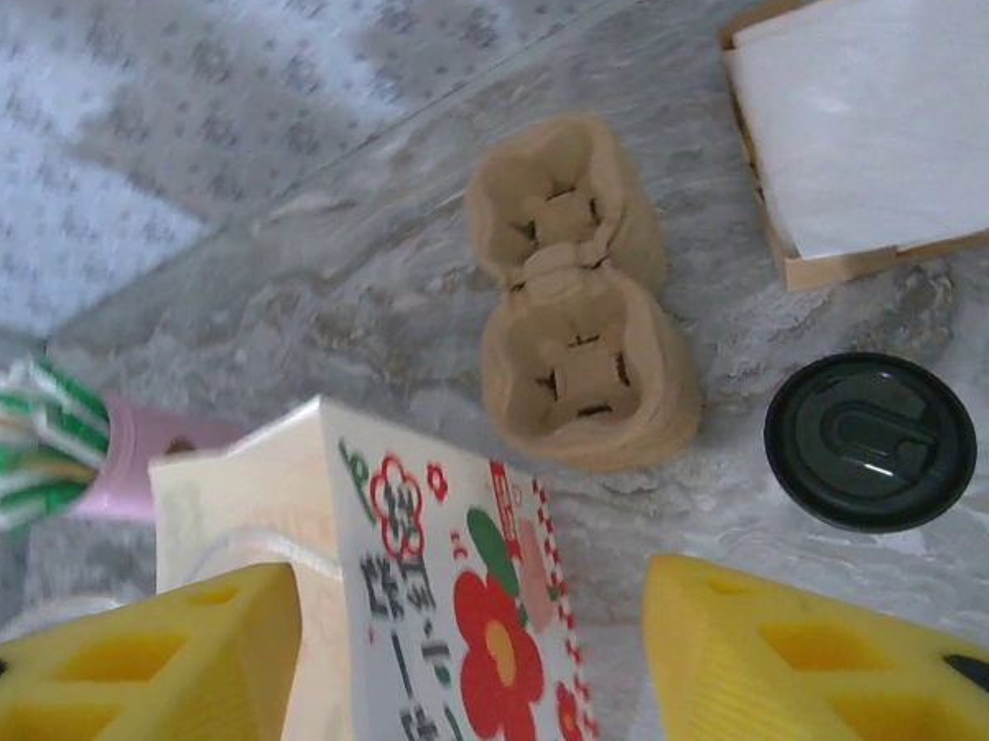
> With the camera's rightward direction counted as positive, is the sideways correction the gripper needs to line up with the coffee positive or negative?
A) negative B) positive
B
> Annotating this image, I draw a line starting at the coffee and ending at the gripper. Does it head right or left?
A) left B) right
A
